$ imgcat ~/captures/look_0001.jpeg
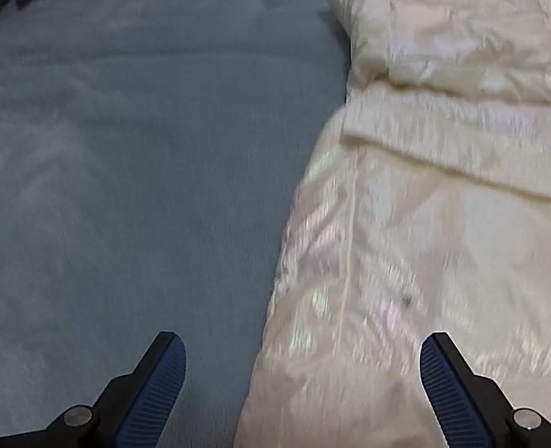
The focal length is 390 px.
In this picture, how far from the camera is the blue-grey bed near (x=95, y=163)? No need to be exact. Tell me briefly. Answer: It's roughly 28 centimeters from the lens.
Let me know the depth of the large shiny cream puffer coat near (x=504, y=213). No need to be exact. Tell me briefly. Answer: Its depth is about 21 centimeters.
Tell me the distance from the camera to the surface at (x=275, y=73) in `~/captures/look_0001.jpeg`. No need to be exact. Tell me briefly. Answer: Approximately 31 centimeters.
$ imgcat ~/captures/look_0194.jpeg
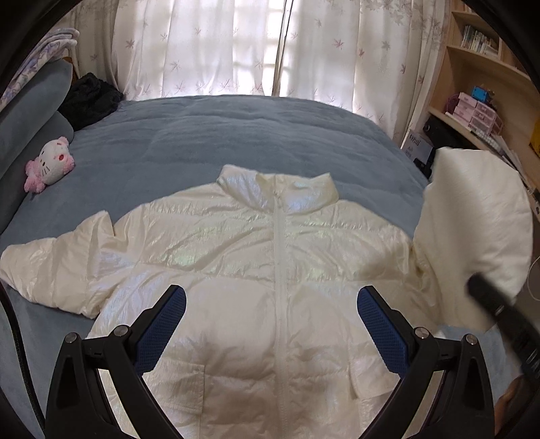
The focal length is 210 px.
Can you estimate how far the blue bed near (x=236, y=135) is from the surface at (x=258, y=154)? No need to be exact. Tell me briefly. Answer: 13 centimeters or so.
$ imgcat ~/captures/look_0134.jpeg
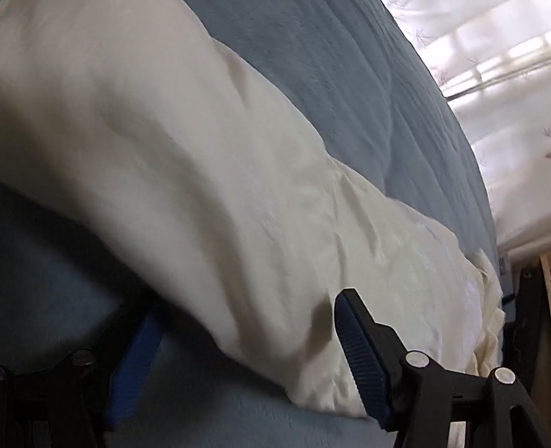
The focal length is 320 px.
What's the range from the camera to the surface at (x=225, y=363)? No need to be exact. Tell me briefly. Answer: Maybe 13 centimeters.
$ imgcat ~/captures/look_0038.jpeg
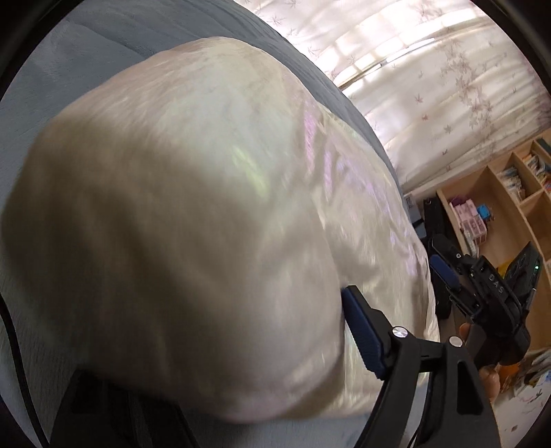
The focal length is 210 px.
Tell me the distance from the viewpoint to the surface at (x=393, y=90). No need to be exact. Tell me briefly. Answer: About 91 centimeters.
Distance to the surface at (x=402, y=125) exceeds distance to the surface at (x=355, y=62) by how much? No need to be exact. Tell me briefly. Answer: Something like 19 centimeters.
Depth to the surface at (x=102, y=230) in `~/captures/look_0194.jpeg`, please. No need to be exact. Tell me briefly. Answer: 26 centimeters.
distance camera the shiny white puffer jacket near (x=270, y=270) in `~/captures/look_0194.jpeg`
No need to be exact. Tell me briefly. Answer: About 30 centimeters.
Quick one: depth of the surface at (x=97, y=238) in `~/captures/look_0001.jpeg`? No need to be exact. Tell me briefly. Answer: Its depth is about 24 centimeters.
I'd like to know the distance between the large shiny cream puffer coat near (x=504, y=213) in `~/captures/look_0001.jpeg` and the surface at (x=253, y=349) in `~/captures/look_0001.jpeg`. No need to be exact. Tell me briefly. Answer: Straight line: 17 centimeters.
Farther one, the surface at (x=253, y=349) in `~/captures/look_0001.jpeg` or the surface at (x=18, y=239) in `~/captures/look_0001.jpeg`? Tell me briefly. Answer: I think the surface at (x=18, y=239) in `~/captures/look_0001.jpeg`.
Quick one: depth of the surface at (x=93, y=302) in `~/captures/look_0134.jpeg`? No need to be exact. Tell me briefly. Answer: 10 centimeters, roughly.
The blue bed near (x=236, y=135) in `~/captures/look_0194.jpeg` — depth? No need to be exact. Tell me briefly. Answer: Around 59 centimeters.
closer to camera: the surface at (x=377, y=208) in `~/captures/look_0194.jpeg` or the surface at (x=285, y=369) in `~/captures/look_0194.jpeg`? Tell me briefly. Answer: The surface at (x=285, y=369) in `~/captures/look_0194.jpeg` sits closer.
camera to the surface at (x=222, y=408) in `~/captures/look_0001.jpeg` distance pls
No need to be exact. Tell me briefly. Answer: Approximately 18 centimeters.
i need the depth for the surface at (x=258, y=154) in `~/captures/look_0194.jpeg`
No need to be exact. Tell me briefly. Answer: The camera is 53 centimeters from the surface at (x=258, y=154) in `~/captures/look_0194.jpeg`.
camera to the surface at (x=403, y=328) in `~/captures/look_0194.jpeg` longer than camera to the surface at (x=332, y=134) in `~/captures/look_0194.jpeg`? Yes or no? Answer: no
